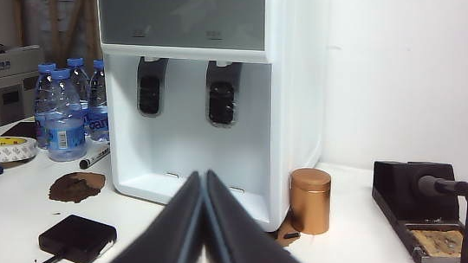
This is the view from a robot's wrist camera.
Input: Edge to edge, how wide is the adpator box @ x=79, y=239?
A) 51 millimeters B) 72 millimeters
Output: A) 51 millimeters
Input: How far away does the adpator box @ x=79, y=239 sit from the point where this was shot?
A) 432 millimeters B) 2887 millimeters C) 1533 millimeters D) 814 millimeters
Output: A) 432 millimeters
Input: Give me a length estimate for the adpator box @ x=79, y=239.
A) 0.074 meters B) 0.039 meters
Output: A) 0.074 meters
